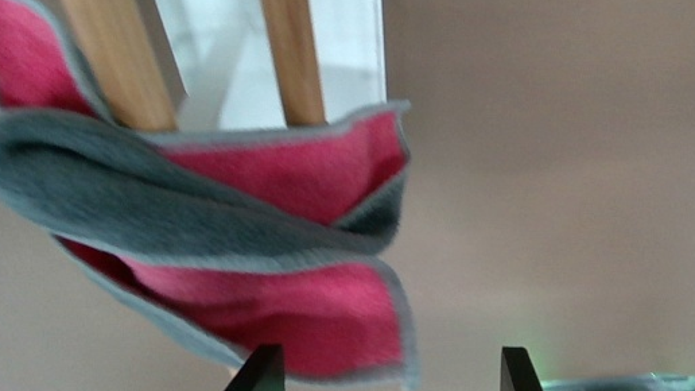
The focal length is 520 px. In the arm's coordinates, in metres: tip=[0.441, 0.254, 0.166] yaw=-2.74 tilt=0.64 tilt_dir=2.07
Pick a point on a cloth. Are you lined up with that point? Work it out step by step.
Cloth: pixel (240, 239)
Where the gripper would land, going straight down: (390, 318)
Offset right in the picture: about -0.042 m
Offset up in the picture: about 0.040 m
Picture right, in the arm's axes = (cos(yaw), sin(yaw)) = (cos(-2.74), sin(-2.74)) = (-0.920, -0.391)
Picture up, in the arm's axes = (-sin(yaw), cos(yaw)) = (0.391, -0.920)
Move = offset right * picture right + offset up * picture up = -0.042 * (-0.920, -0.391) + 0.040 * (0.391, -0.920) = (0.054, -0.020) m
Target = tip + move = (0.441, 0.254) + (0.054, -0.020) = (0.495, 0.234) m
Length of the move = sqrt(0.054^2 + (-0.020)^2) = 0.058 m
Lined up (within 0.02 m)? 0.058 >= 0.02, so no
